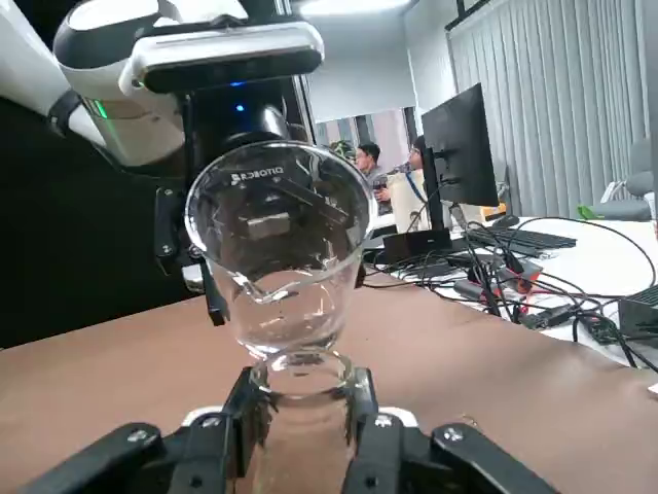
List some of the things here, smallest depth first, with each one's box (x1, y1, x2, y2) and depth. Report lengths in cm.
1. tangled black cable: [464, 224, 501, 317]; 75.5 cm
2. tangled black cable: [363, 251, 548, 311]; 98.2 cm
3. black keyboard: [469, 228, 577, 256]; 105.8 cm
4. black computer monitor: [423, 83, 499, 228]; 120.9 cm
5. black computer mouse: [492, 215, 520, 228]; 147.3 cm

